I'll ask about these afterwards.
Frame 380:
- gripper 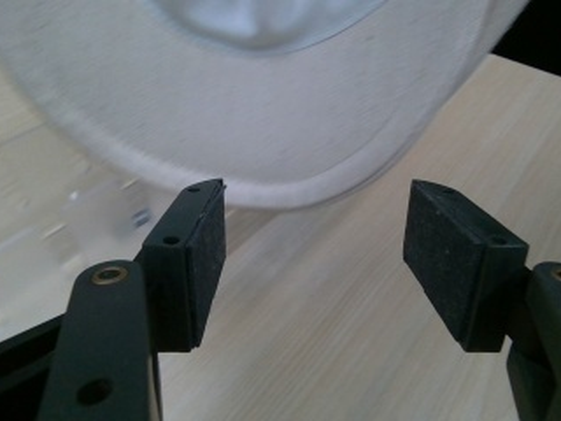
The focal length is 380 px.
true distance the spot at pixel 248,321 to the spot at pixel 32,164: 15.0 cm
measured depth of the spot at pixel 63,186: 23.9 cm
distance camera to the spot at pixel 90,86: 18.5 cm
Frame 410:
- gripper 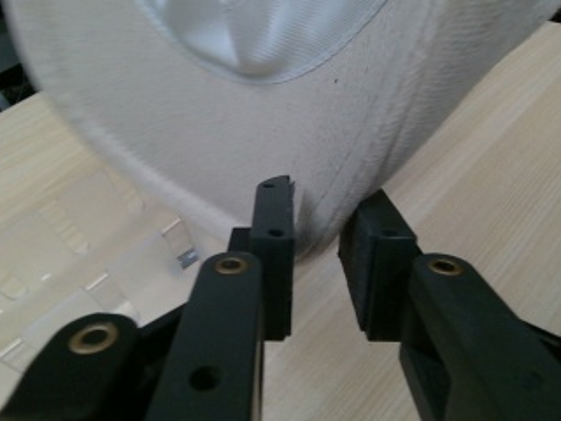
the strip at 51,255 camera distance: 22.3 cm
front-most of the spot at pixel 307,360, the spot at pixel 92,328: the spot at pixel 92,328
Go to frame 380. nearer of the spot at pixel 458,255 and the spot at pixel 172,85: the spot at pixel 458,255
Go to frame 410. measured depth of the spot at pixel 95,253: 24.1 cm
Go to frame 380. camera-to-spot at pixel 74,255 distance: 18.7 cm
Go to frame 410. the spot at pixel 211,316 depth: 6.1 cm
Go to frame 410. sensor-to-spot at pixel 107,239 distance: 24.3 cm
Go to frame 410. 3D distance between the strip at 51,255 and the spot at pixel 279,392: 15.1 cm
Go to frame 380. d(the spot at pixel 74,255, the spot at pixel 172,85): 9.7 cm
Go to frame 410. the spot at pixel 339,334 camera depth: 20.0 cm
